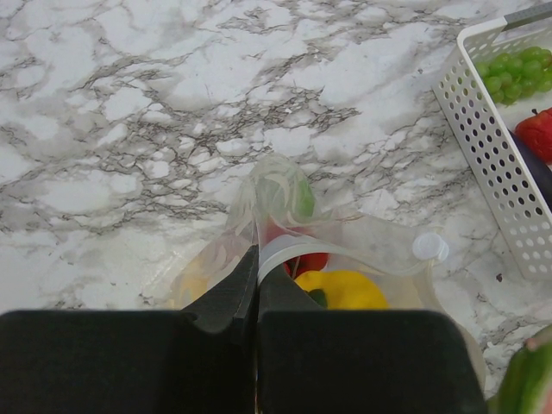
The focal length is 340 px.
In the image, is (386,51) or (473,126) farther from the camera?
(386,51)

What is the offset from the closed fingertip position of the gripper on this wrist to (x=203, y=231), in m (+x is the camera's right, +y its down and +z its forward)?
(-0.079, 0.005, 0.239)

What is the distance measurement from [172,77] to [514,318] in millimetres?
501

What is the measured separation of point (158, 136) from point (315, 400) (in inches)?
16.66

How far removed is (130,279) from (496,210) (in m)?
0.429

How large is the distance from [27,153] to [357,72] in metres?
0.420

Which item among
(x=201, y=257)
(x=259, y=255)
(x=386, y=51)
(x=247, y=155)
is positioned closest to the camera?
(x=259, y=255)

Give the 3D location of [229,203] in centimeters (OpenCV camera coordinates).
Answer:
(-5.7, -0.8, 39.6)

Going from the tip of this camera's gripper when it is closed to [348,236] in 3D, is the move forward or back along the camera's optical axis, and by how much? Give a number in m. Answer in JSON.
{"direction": "forward", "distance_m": 0.242}

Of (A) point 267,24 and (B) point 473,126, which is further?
(A) point 267,24

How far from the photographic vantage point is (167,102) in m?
0.419

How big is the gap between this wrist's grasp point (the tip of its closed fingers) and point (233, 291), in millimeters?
57

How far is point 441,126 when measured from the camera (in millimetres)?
427

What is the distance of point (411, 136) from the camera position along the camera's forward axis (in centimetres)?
42.3

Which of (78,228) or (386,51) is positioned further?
(386,51)

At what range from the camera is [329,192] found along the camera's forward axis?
404 millimetres

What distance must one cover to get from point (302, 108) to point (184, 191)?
7.04 inches

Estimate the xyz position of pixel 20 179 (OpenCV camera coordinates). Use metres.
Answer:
(-0.304, -0.037, 0.392)

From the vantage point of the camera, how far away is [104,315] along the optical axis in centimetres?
3.3

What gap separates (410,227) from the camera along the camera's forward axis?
1.308ft

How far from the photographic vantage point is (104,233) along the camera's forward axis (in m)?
0.383

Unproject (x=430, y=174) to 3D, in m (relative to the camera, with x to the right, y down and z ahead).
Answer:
(0.187, -0.045, 0.414)

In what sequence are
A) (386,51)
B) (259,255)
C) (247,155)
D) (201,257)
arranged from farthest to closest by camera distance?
(386,51), (247,155), (201,257), (259,255)

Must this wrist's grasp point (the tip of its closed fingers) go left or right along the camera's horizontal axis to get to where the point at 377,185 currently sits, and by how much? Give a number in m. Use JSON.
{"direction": "right", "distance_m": 0.126}

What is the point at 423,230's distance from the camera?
1.305 feet

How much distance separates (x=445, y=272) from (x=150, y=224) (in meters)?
0.346

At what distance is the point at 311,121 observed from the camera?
42.2 cm
